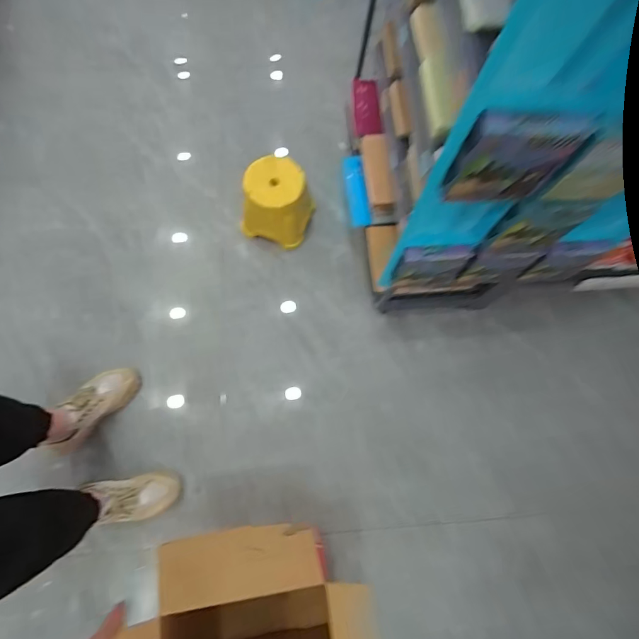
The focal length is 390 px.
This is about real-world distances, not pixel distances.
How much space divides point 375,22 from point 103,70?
961 millimetres

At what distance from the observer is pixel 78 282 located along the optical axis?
1149 millimetres

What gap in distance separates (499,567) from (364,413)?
1.604 ft

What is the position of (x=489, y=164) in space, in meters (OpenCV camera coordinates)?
(0.174, -0.158, 0.400)

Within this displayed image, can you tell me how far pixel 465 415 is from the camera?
1027 millimetres

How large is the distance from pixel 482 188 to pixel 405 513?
860mm

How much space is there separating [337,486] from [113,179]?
113.5 centimetres

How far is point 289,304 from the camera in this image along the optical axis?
3.650 feet

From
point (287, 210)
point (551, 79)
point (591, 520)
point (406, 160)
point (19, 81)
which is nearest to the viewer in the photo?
point (551, 79)

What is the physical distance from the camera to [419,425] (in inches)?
40.86

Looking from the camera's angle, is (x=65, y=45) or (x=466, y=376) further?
(x=65, y=45)

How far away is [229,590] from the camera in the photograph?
608 mm

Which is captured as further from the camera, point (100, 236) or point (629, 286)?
point (100, 236)

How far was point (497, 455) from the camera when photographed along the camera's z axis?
101.5 centimetres

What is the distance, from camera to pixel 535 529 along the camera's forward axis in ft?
3.20

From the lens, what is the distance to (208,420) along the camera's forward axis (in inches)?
41.98

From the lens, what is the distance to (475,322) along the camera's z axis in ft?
3.66

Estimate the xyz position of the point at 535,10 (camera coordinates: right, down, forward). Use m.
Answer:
(0.154, -0.219, 0.278)

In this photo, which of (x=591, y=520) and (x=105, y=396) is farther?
(x=591, y=520)

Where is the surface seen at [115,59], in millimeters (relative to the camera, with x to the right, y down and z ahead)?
(-710, -902, 1359)

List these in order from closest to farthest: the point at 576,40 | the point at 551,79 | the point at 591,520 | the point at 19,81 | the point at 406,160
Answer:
1. the point at 576,40
2. the point at 551,79
3. the point at 406,160
4. the point at 591,520
5. the point at 19,81

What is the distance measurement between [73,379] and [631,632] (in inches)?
63.49

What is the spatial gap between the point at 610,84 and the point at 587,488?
1.29 metres
